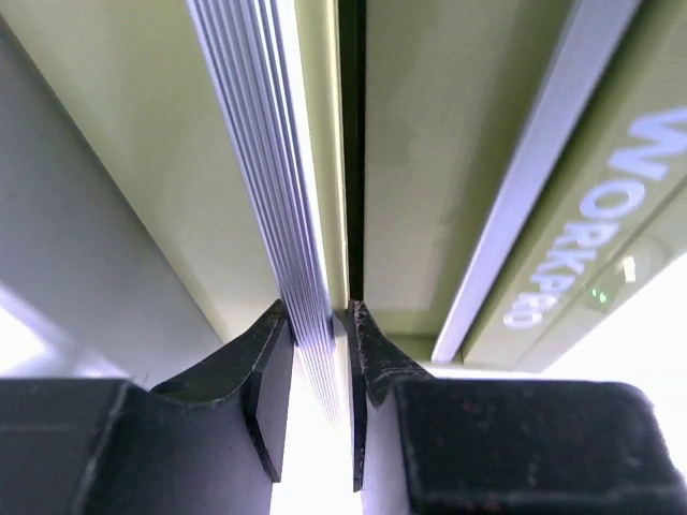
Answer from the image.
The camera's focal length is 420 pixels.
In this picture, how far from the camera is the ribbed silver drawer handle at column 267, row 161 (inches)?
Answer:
The depth is 3.8 inches.
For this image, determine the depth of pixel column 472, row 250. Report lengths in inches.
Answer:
That's 6.6 inches.
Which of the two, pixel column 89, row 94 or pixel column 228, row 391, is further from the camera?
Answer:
Farther: pixel column 89, row 94
